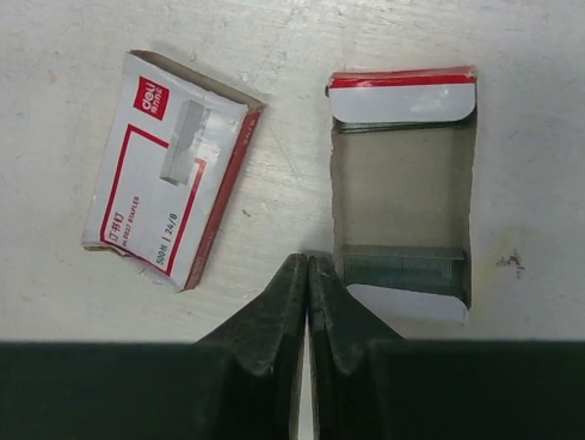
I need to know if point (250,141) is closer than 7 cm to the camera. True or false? false
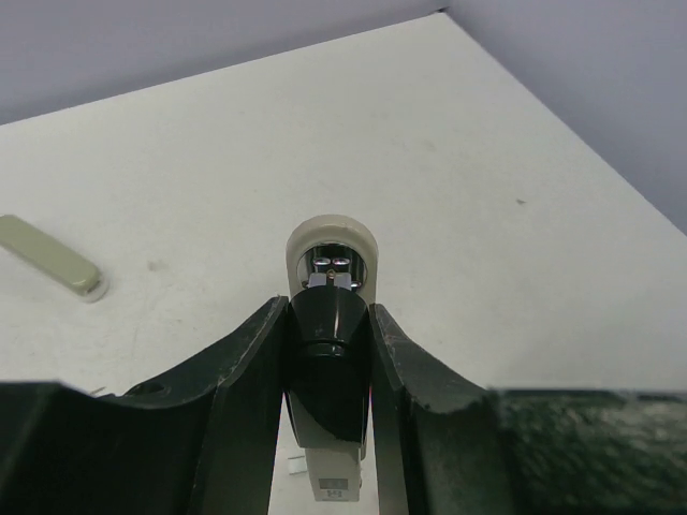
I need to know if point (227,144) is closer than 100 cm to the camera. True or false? true
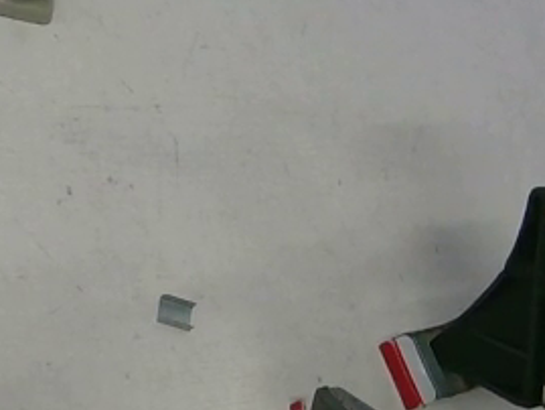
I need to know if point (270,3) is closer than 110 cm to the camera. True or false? true
